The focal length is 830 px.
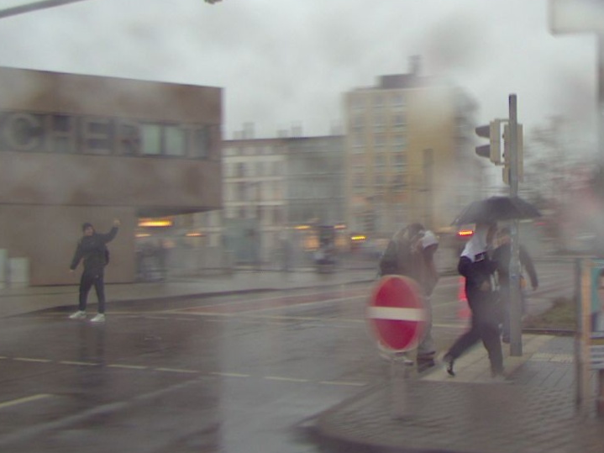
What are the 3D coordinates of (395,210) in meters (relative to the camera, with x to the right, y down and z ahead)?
(0.76, -0.12, 6.59)

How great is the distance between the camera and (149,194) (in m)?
32.4

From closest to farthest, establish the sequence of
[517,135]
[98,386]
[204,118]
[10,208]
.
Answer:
[517,135]
[98,386]
[10,208]
[204,118]

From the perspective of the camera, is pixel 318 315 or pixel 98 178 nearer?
pixel 318 315

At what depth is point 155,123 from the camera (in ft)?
108

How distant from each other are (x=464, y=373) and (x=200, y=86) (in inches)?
1114

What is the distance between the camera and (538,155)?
688 cm

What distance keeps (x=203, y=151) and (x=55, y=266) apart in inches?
280

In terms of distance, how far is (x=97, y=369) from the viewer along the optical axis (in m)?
16.0

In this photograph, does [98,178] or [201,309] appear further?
[98,178]

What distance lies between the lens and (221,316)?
265 inches

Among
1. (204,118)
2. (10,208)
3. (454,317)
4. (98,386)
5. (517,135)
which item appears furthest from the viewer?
(204,118)

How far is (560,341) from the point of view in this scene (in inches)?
249

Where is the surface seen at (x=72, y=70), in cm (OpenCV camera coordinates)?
(-834, -551, 3125)

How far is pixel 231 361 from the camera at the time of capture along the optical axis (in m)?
6.54

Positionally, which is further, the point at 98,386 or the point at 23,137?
the point at 23,137

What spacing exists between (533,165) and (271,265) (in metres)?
2.30

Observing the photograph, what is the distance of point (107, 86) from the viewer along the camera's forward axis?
104ft

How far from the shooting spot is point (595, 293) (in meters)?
6.65

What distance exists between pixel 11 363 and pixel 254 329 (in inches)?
1013

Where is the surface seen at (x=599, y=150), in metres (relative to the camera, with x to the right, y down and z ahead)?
(2.51, -0.62, 6.81)

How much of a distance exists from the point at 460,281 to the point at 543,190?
3.86ft

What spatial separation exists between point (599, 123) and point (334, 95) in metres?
2.24
